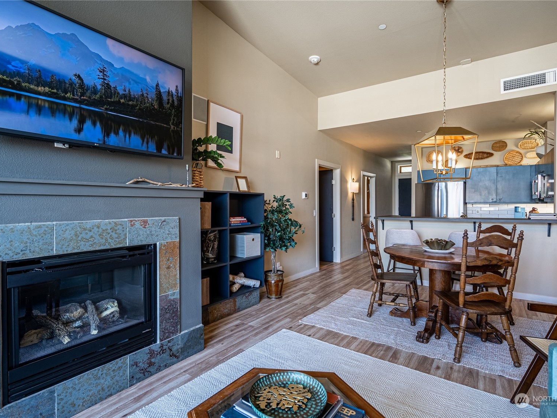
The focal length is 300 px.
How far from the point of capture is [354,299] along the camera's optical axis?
3.84 metres

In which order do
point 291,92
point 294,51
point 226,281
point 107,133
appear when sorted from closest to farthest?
point 107,133
point 226,281
point 294,51
point 291,92

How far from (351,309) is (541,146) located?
457 cm

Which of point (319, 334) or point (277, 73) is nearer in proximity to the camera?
point (319, 334)

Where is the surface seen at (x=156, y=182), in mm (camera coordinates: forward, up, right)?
(2234, 197, -908)

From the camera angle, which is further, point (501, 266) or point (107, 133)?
point (501, 266)

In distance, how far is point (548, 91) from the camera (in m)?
3.75

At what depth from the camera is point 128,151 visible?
200cm

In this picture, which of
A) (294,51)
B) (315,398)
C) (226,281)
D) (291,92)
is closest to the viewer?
(315,398)

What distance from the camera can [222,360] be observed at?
2303mm

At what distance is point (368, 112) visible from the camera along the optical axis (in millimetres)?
5059

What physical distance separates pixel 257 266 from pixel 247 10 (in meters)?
2.89

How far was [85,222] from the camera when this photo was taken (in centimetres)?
178

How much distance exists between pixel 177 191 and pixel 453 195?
254 inches

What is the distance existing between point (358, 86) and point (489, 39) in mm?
1832

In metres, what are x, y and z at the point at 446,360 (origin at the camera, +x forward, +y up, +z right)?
(2.33, -1.15, 1.28)

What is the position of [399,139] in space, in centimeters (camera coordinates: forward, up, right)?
(641, 146, 254)

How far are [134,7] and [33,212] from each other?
61.4 inches

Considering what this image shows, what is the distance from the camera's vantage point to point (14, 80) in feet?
4.89

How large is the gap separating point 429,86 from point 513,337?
3.46 meters

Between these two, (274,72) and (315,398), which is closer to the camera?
(315,398)

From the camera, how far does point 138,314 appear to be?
2.12 metres

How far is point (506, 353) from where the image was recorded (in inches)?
96.9
